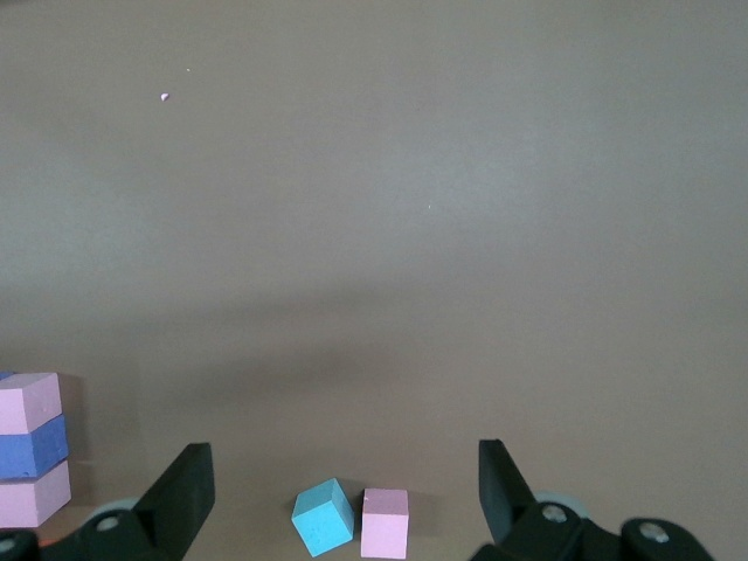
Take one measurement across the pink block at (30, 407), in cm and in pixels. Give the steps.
Real span ≈ 7.5 cm
Opposite edges: (30, 374), (30, 431)
Apparent span = 431 − 374 = 57 px
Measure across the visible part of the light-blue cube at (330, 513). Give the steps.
Real span ≈ 7.6 cm
Opposite edges: (296, 530), (349, 505)
Apparent span = √((349 − 296)² + (530 − 505)²) = 59 px
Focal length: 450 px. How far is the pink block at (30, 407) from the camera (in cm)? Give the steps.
Depth = focal length × real span ÷ apparent span = 450 × 7.5 ÷ 57 = 59.2 cm
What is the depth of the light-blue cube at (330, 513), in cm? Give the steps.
Depth = focal length × real span ÷ apparent span = 450 × 7.6 ÷ 59 = 58.0 cm
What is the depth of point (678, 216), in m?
0.577
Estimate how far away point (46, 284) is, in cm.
61.2
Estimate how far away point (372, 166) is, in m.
0.581
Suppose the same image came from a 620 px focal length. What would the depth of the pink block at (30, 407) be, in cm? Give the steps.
Depth = focal length × real span ÷ apparent span = 620 × 7.5 ÷ 57 = 81.6 cm
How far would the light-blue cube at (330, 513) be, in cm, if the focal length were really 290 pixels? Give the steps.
Depth = focal length × real span ÷ apparent span = 290 × 7.6 ÷ 59 = 37.4 cm
